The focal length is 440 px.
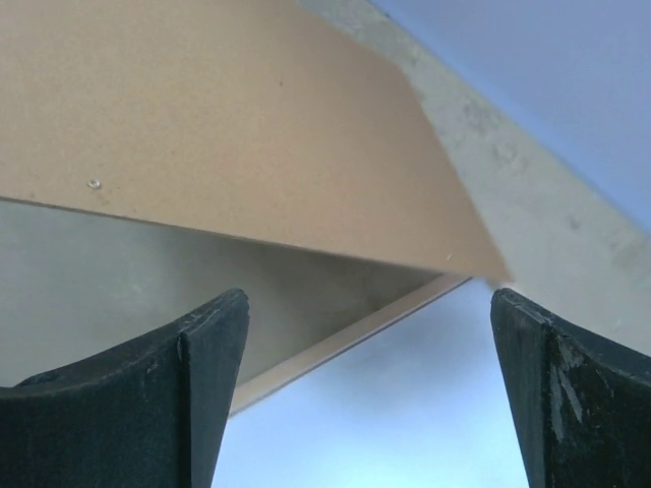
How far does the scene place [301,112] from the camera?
308 mm

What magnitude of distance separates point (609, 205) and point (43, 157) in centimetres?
60.1

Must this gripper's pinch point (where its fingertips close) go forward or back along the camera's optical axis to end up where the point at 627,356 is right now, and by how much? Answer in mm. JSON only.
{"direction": "back", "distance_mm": 66}

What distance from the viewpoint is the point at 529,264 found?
48.1cm

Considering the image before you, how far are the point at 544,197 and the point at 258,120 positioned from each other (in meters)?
0.412

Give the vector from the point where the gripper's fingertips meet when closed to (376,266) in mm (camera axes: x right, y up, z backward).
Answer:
(39, -6, -310)

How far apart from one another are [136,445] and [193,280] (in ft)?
1.178

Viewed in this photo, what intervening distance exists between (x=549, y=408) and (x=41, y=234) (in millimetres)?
467

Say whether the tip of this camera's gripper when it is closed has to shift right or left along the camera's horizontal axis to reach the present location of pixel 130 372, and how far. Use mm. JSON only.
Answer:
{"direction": "left", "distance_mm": 50}

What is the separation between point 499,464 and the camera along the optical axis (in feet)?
1.220

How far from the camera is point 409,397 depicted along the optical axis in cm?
39.5

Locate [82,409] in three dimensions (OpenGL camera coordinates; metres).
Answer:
(-0.036, -0.025, -0.069)

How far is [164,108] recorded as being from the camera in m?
0.231

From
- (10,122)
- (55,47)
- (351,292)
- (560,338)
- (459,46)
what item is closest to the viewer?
(560,338)

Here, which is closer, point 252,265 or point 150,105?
point 150,105

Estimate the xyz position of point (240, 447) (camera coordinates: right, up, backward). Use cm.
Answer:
(-6.8, -16.5, -36.2)

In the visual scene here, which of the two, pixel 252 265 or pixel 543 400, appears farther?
pixel 252 265

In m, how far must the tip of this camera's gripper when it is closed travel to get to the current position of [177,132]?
0.138

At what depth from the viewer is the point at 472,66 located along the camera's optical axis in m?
0.639

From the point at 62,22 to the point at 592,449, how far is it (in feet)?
0.883

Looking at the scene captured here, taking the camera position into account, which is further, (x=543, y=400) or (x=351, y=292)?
(x=351, y=292)

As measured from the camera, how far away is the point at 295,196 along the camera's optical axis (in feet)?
0.821

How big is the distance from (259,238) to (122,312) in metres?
0.250

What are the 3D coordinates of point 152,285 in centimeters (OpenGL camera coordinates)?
(-15.8, -3.8, -42.5)

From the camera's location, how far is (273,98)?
11.68 inches

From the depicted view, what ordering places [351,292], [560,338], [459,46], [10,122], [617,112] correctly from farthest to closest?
1. [459,46]
2. [617,112]
3. [351,292]
4. [10,122]
5. [560,338]

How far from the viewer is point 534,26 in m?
0.544
